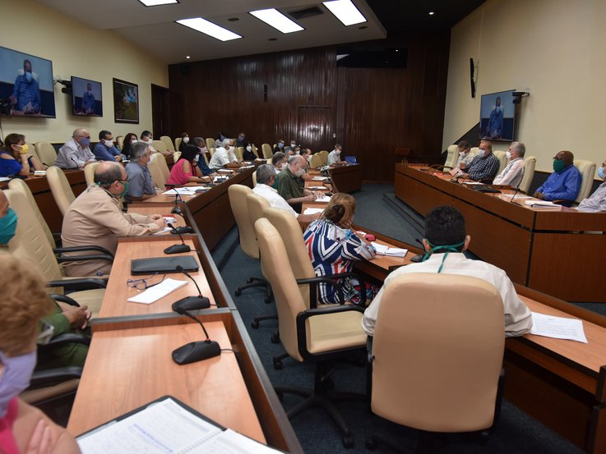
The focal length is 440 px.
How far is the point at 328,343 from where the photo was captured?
205cm

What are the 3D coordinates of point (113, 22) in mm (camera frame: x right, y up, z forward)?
(-3612, 3895, 8405)

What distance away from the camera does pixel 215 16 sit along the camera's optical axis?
28.9 ft

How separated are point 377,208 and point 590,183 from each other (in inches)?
170

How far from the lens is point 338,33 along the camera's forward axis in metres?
11.4

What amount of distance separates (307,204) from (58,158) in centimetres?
454

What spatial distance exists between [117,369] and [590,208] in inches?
179

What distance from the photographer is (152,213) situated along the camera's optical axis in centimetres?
372

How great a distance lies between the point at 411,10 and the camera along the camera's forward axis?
397 inches

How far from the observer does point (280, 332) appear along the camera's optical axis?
220cm

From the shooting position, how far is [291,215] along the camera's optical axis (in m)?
2.29

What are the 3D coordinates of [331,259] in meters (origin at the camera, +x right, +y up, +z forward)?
(0.17, -0.19, 2.54)

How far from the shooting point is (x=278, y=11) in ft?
30.2

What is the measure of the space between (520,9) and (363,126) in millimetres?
5651

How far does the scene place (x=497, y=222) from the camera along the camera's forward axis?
4.39 metres

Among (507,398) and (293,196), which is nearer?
(507,398)

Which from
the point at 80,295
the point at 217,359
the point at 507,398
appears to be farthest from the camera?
the point at 80,295

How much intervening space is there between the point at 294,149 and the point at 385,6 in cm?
389

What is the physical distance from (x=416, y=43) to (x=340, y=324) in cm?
1207

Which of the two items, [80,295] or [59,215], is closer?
[80,295]

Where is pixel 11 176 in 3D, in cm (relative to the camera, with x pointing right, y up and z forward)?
(-315, 54, 478)

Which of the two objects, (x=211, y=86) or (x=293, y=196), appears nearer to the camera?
(x=293, y=196)

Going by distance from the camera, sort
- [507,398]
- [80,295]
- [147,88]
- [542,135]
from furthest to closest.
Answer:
1. [147,88]
2. [542,135]
3. [80,295]
4. [507,398]
